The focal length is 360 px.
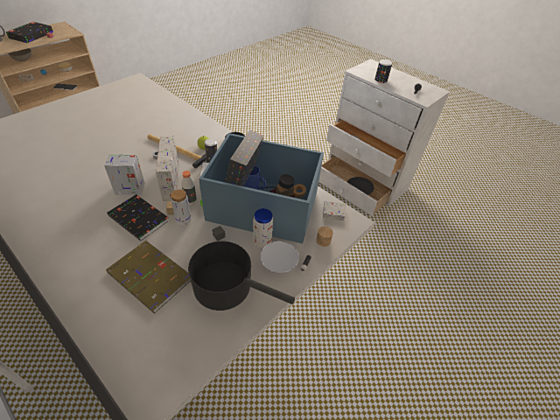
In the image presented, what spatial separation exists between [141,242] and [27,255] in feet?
1.261

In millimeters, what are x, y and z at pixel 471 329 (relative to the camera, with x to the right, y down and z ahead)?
(977, 610, 1846)

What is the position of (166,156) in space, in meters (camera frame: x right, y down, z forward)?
(-0.457, -0.217, 1.457)

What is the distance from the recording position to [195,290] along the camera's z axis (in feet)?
3.726

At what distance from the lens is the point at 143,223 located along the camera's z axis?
1.387 m

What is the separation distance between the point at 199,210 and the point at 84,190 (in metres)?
0.503

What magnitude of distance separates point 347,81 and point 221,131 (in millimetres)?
843

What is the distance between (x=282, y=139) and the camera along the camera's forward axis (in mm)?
2909

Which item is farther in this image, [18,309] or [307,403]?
[18,309]

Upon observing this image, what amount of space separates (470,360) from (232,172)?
144.8cm

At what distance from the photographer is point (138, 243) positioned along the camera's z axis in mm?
1340

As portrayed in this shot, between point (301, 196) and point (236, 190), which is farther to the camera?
point (301, 196)

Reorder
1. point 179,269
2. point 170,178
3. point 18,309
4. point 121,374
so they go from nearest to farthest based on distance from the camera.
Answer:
point 121,374, point 179,269, point 170,178, point 18,309

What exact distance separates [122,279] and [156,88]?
134.6 centimetres

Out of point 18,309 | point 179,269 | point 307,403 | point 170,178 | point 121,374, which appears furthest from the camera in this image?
point 18,309

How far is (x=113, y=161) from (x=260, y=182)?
60.2 cm

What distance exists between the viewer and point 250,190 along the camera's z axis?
4.117ft

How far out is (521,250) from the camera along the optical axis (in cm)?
223.5

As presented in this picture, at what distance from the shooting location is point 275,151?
1479 millimetres

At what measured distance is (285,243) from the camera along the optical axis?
1349 mm

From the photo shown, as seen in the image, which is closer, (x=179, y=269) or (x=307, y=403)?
(x=179, y=269)

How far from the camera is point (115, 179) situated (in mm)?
1452

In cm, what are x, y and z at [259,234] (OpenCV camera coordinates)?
(-7.4, 8.6, 129.7)
